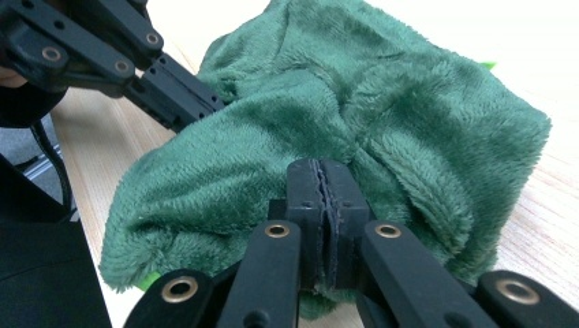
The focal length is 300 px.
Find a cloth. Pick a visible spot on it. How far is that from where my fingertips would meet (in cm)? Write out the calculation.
Where the fingertips would meet: pixel (312, 186), depth ≈ 11.2 cm
Cloth: pixel (355, 116), depth ≈ 11.6 cm
Ahead = object depth - fingertip depth = 11.6 - 11.2 = 0.4 cm
Right of the fingertips ≈ 1.7 cm
Down from the fingertips ≈ -2.7 cm
Distance = √(ahead² + right² + down²) = √(0.4² + 1.7² + (-2.7)²) = 3.2 cm
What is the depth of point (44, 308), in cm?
16.1
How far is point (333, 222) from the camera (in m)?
0.08
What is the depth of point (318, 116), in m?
0.11
